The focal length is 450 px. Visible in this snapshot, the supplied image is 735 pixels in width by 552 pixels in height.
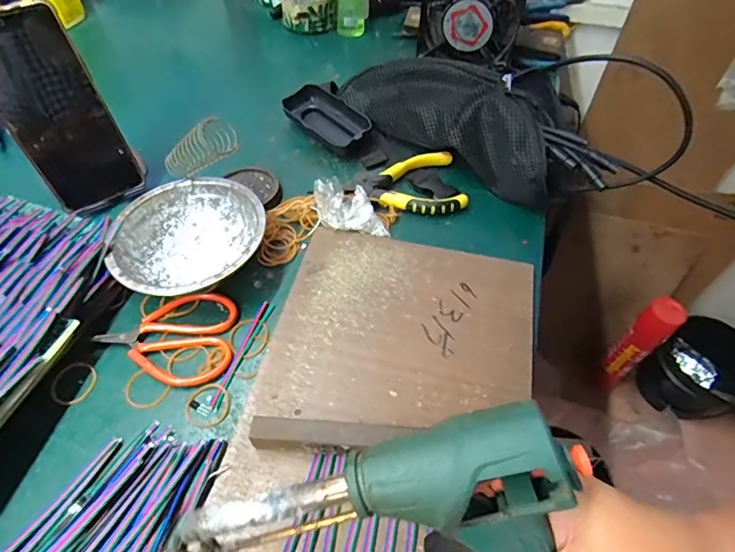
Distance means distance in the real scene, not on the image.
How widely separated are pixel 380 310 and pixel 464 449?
0.658 ft

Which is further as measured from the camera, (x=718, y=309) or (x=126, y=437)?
(x=718, y=309)

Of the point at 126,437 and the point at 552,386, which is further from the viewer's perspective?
the point at 552,386

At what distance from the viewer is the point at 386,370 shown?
1.127 feet

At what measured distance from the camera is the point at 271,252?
42.1 centimetres

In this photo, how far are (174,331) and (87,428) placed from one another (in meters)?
0.089

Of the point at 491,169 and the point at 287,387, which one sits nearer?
the point at 287,387

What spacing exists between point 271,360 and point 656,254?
2.792 ft

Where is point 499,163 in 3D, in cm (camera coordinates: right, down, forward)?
(13.0, -11.0, 44.5)

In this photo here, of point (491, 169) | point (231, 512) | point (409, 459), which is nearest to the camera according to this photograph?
point (409, 459)

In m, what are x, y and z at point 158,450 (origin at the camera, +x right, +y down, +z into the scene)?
(-0.140, 0.118, 0.306)

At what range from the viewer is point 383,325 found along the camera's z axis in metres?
0.367

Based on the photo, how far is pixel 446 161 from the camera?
0.483 m

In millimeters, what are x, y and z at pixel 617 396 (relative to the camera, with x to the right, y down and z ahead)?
(577, 277, 1047)

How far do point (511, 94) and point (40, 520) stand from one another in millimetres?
499

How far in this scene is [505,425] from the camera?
18.3cm

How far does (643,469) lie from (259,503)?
3.333ft

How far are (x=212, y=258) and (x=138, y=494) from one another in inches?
7.70

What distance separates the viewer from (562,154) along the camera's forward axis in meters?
0.408

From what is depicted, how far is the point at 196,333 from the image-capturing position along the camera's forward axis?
36.7cm

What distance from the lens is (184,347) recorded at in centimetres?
36.2

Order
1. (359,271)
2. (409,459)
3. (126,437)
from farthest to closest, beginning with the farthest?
1. (359,271)
2. (126,437)
3. (409,459)

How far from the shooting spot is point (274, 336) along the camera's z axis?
36.2 cm
